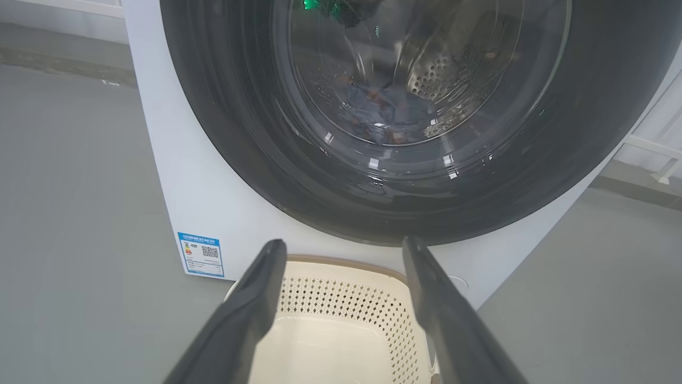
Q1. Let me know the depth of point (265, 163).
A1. 345 millimeters

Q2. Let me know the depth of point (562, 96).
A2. 293 millimeters

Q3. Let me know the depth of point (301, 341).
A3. 509 millimeters

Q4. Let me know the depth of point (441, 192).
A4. 375 millimeters

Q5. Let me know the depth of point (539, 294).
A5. 678 millimeters

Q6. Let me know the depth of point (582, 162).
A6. 315 millimeters

